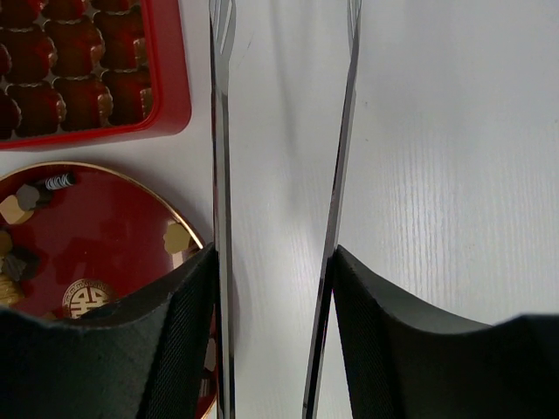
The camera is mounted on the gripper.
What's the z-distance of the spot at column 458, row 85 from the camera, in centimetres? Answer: 26.5 cm.
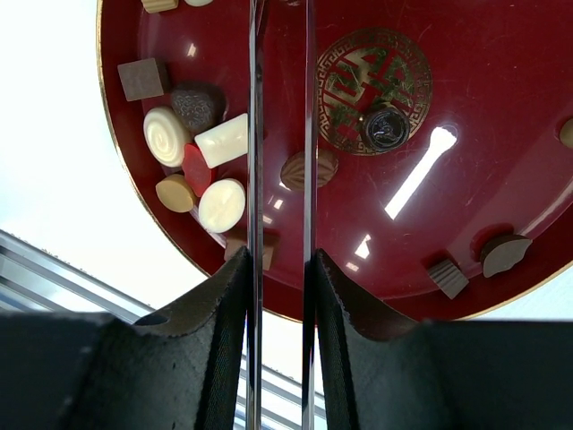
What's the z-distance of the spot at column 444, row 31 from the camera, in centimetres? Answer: 18.5 cm.
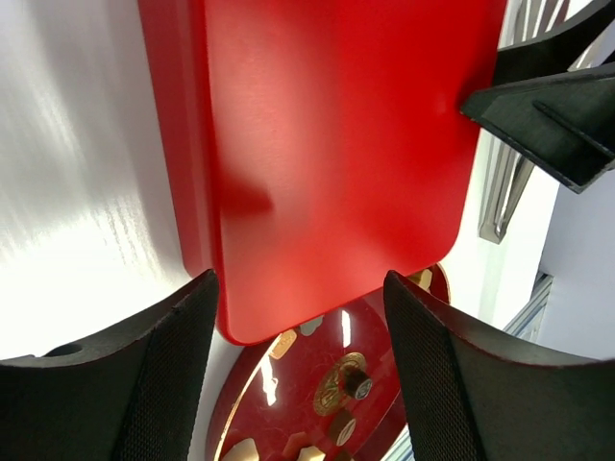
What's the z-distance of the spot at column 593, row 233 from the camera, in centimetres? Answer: 71.4 cm.
